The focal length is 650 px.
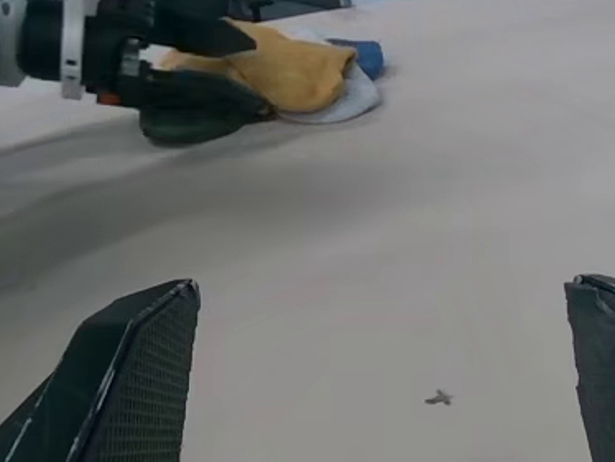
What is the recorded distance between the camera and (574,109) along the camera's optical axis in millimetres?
408

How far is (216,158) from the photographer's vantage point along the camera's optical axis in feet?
1.33

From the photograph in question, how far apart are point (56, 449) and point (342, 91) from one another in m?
0.41

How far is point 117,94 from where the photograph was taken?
38.9cm

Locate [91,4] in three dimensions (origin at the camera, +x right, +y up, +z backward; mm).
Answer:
(-120, 126, -361)

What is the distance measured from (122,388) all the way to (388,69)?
480 mm

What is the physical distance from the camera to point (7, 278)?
1.026 feet

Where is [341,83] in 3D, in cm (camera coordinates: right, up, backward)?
(2.3, 10.1, -44.5)

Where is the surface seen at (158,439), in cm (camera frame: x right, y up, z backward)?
(-1.8, -2.6, -8.0)

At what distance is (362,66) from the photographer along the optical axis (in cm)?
49.4

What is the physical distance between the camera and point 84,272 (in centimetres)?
30.7

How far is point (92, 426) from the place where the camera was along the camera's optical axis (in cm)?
6.3

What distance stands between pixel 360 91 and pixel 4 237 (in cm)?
24.5

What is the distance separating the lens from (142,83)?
15.37 inches

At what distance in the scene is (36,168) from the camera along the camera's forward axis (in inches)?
16.93

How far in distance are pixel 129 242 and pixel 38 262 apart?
4.5cm
